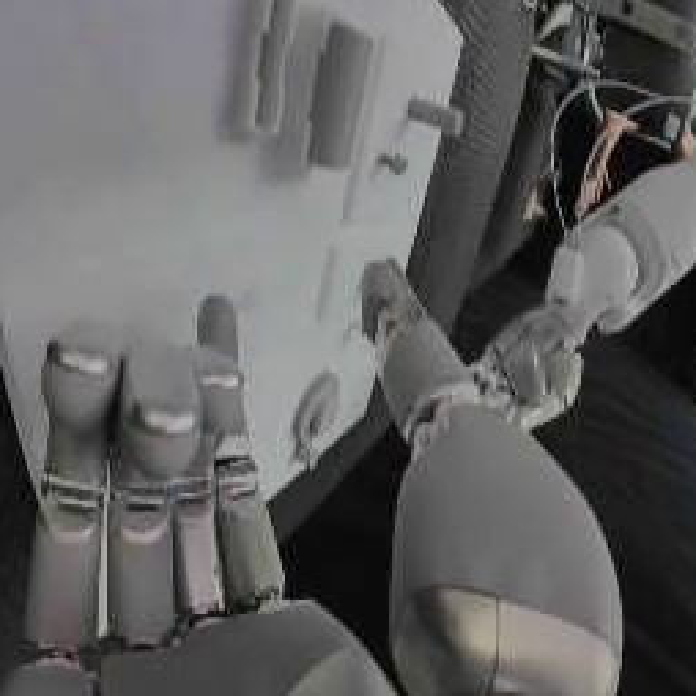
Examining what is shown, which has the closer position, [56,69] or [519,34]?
[56,69]

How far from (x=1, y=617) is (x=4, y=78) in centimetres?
22.0

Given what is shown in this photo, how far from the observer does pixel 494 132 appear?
0.567 m

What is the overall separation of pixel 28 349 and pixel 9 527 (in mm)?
81

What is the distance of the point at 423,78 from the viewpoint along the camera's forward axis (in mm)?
297

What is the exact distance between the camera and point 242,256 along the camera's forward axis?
19.9 centimetres

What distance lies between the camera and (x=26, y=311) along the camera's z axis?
4.14 inches

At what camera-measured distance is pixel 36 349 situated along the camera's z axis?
115 mm

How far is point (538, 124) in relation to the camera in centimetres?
122.1

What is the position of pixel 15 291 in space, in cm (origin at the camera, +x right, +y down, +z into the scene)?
(-12.1, -2.0, 9.9)

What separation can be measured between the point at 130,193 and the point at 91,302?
0.041 metres

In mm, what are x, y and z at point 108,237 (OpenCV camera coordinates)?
(-96, -39, 127)

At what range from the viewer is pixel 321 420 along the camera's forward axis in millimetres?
338

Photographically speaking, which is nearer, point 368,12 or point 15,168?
point 15,168

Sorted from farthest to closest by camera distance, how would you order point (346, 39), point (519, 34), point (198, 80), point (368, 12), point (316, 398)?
1. point (519, 34)
2. point (316, 398)
3. point (368, 12)
4. point (346, 39)
5. point (198, 80)

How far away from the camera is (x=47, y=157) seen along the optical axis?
95 millimetres

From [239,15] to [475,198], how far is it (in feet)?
1.746

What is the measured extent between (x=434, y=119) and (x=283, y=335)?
179 mm

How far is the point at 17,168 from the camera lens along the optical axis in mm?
87

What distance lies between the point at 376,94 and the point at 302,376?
0.189m

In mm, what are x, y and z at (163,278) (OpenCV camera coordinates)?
(-85, -28, 157)

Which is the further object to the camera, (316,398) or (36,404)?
(316,398)

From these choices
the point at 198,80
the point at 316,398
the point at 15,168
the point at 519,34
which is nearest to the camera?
the point at 15,168
